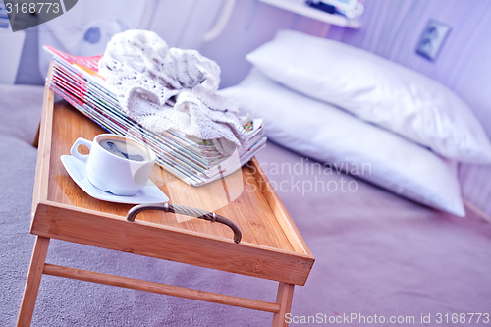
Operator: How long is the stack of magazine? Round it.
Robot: ~0.30 metres.
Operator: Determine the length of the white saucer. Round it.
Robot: ~0.14 metres.
